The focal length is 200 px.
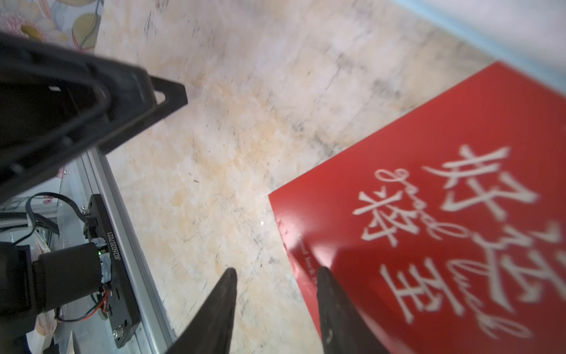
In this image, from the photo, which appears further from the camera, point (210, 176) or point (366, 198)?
point (210, 176)

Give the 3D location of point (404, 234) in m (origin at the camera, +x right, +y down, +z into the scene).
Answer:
(0.056, 0.026, 0.086)

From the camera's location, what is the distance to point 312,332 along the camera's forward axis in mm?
110

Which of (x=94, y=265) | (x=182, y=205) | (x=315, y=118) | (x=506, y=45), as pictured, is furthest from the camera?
(x=94, y=265)

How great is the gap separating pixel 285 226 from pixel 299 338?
60 millimetres

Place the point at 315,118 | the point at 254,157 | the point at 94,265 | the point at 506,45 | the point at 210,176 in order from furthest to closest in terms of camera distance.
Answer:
1. the point at 94,265
2. the point at 210,176
3. the point at 254,157
4. the point at 315,118
5. the point at 506,45

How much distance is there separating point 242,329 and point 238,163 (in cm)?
11.0

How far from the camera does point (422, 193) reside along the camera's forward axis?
8.2cm

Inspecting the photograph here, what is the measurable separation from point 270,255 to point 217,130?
0.311ft

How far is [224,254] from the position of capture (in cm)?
15.1

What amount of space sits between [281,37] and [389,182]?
0.100 metres

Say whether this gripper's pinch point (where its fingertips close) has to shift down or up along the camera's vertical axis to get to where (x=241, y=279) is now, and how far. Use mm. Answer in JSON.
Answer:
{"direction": "down", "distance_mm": 22}

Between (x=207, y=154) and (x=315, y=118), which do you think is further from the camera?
(x=207, y=154)

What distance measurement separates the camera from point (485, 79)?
0.072 m

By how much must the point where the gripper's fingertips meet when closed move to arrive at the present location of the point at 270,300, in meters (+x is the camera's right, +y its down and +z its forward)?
(-0.004, 0.027, 0.031)

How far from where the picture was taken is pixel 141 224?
0.750ft

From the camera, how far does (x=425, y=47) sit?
0.082m

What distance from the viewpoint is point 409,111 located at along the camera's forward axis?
8.5cm

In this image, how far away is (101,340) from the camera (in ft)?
0.985

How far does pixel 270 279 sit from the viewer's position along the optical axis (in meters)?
0.126

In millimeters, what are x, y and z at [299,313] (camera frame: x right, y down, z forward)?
(13, 78, 115)

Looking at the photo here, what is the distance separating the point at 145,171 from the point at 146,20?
15.9 cm

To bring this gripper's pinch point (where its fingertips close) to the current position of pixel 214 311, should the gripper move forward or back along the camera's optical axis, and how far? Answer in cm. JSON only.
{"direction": "back", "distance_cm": 2.7}

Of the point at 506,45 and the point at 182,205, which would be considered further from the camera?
the point at 182,205

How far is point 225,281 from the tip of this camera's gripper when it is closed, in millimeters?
26

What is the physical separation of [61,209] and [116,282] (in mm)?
358

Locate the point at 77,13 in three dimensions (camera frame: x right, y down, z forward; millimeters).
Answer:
(-332, -242, 328)
